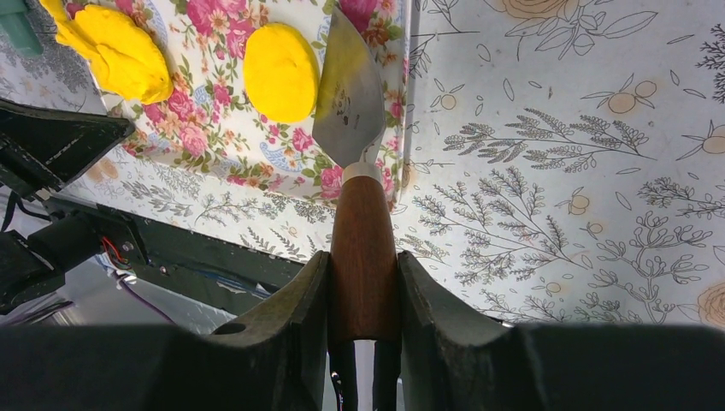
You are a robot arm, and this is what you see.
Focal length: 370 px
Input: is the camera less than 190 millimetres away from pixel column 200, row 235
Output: no
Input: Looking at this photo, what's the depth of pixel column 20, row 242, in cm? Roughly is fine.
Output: The depth is 43 centimetres.
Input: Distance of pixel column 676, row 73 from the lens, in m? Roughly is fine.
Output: Pixel column 676, row 73 sits about 0.17 metres away.
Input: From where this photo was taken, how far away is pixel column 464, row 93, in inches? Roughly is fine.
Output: It's about 9 inches away.
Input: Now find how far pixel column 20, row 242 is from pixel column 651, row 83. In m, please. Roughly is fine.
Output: Estimated: 0.62 metres.
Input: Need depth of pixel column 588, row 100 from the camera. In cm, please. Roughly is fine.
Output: Depth: 19 centimetres.
